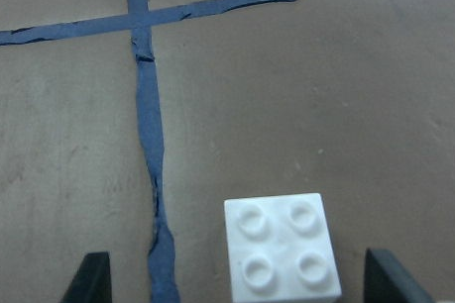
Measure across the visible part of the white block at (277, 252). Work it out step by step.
Physical size ≈ 3.1 cm
Endpoints: (229, 257), (331, 248)
Apparent size = √((331 − 229)² + (257 − 248)²) = 102 px
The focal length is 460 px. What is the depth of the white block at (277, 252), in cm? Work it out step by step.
Depth = focal length × physical size ÷ apparent size = 460 × 3.1 ÷ 102 = 14.0 cm
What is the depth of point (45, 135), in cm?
19.2
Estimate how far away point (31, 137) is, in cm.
19.2
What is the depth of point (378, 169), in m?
0.171
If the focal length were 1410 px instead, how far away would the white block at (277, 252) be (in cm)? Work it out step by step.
Depth = focal length × physical size ÷ apparent size = 1410 × 3.1 ÷ 102 = 42.9 cm
